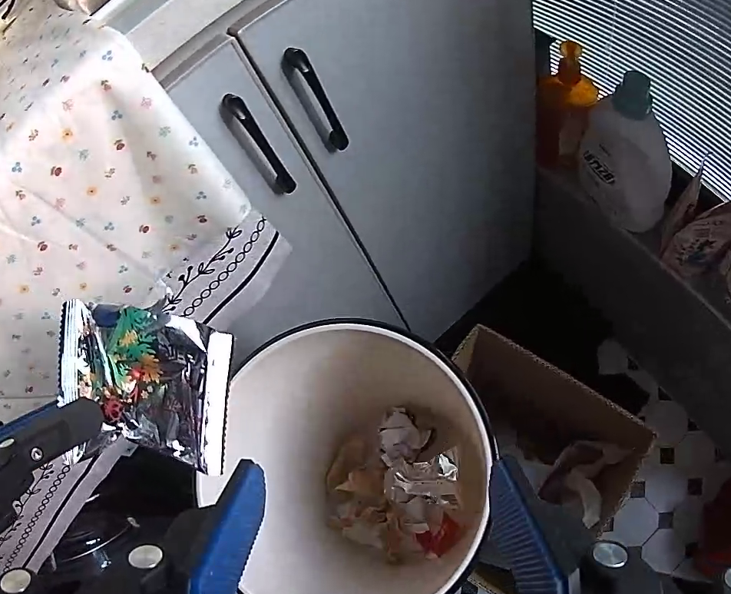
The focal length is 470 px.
Depth of the surface at (649, 107) from the viewer?
a) 34.6 inches
b) 109.7 inches
c) 61.6 inches
d) 19.4 inches
d)
Who's farther from the camera here, the floral cloth at (30, 200) or the silver foil wrapper at (406, 485)?
a) the floral cloth
b) the silver foil wrapper
b)
At what distance from the camera does the bin at (299, 585) appear?
a) 21.9 inches
b) 13.7 inches
c) 35.0 inches
b)
which is nearer, the surface at (81, 63) or the cardboard box at (552, 423)
a) the surface at (81, 63)
b) the cardboard box at (552, 423)
a)
Estimate the distance from the camera to the surface at (63, 496).
a) 16.7 inches
b) 23.8 inches
c) 11.8 inches
d) 33.9 inches
a)
Find the distance between the surface at (335, 112) and the camera.
a) 15.2 inches
b) 3.7 inches
c) 7.5 inches
d) 31.0 inches
a)
What's the camera depth reading for the surface at (89, 333)?
a) 7.5 inches
b) 4.2 inches
c) 2.3 inches
d) 1.3 inches
a)
Kindly provide the distance between the cardboard box at (552, 423) and the surface at (647, 280).
a) 11.4 inches
b) 19.9 inches
c) 34.8 inches
a)
